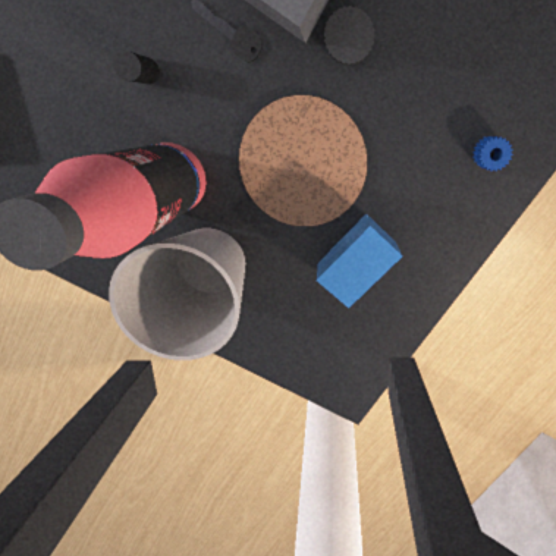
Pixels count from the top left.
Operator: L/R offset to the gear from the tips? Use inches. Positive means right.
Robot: +5.3
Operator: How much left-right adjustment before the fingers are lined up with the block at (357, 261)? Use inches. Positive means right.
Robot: +1.3
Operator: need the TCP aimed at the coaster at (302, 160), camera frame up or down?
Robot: up
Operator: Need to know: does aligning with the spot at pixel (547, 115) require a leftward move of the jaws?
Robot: No.
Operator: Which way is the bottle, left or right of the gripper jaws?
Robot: left
